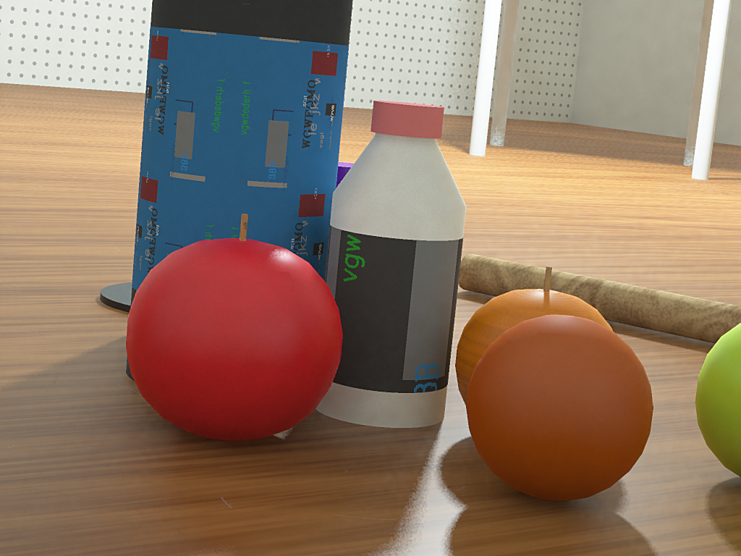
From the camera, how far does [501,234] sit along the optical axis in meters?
1.34

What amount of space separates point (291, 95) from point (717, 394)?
0.21 meters

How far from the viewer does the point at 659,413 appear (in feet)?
2.21

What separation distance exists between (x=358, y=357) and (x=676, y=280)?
23.43 inches

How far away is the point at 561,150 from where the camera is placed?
2.93 meters

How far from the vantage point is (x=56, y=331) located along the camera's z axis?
728 mm

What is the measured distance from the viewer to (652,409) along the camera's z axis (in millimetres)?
509

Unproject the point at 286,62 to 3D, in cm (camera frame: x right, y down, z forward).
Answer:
(-3.5, -9.0, 60.3)

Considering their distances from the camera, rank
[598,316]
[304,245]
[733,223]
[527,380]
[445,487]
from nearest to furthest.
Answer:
[527,380]
[445,487]
[598,316]
[304,245]
[733,223]

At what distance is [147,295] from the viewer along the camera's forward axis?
538 millimetres

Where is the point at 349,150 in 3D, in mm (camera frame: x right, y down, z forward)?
(-33, -204, 2310)

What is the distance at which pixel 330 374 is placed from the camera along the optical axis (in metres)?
0.55

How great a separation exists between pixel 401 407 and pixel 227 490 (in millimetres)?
123

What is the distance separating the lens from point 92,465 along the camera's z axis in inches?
20.09

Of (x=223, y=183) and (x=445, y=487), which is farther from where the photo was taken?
(x=223, y=183)

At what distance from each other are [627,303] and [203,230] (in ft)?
1.20

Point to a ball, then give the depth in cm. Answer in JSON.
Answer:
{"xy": [559, 407], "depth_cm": 48.7}
